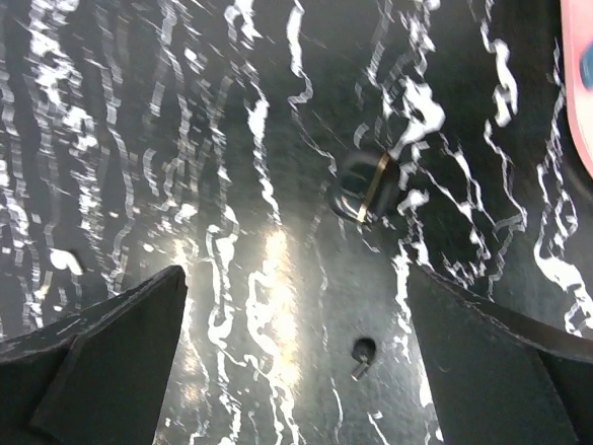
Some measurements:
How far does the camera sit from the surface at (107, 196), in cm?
37.5

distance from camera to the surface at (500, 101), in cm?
26.1

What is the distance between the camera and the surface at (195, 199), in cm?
34.4

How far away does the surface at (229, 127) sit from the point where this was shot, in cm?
32.8

